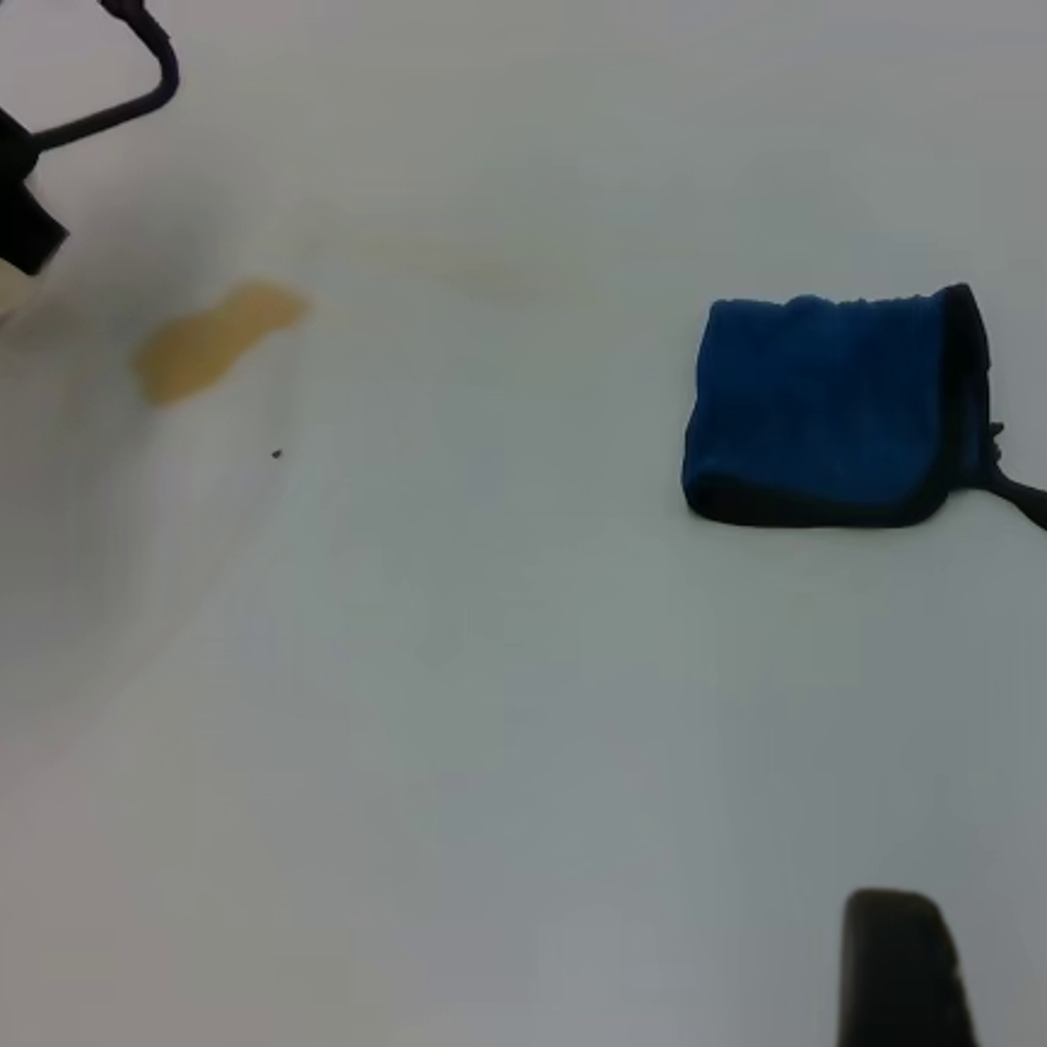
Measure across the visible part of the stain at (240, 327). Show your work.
Real size ≈ 7.6 cm
Opposite edges: (140, 380), (300, 297)
Size in pixels = √((300 − 140)² + (380 − 297)²) = 180 px
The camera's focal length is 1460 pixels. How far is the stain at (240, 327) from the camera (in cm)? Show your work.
Distance from the camera = focal length × real size / size in pixels = 1460 × 7.6 / 180 = 61.6 cm
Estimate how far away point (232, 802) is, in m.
0.514
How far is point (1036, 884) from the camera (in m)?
0.488
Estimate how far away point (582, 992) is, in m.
0.474
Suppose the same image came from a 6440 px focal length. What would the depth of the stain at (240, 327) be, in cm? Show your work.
Distance from the camera = focal length × real size / size in pixels = 6440 × 7.6 / 180 = 271.9 cm
